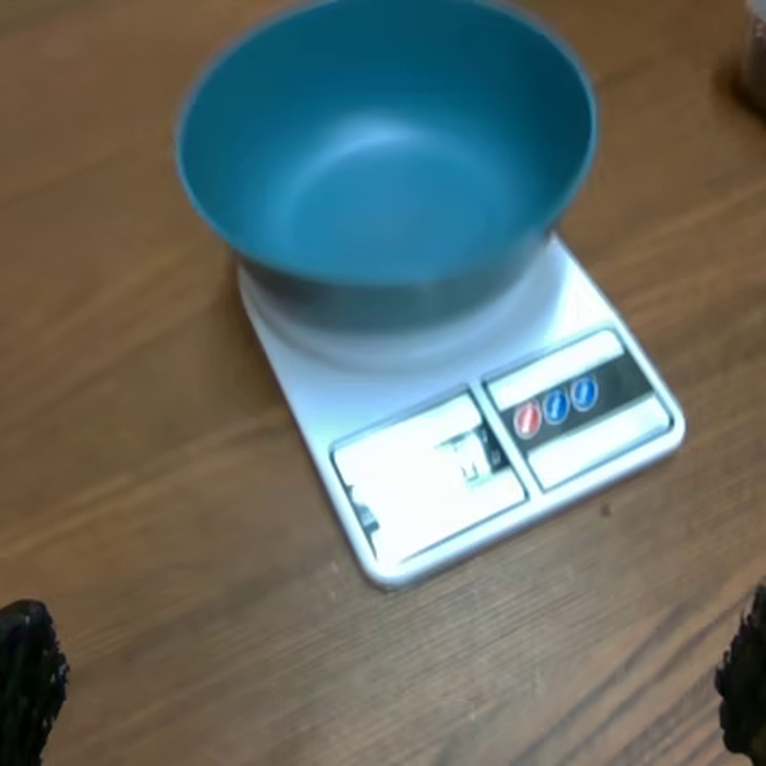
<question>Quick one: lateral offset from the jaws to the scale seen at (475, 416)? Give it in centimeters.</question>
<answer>Best guess: 3.0 cm to the right.</answer>
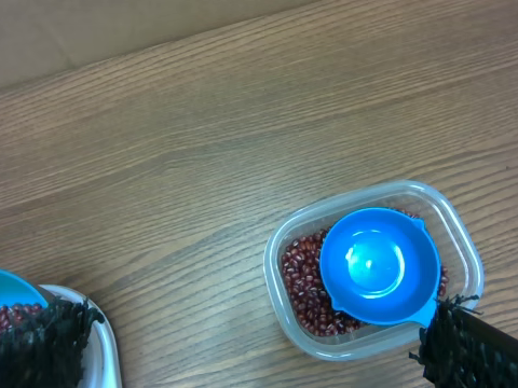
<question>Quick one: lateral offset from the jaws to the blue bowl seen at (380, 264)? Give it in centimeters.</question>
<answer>Best guess: 9.8 cm to the right.</answer>
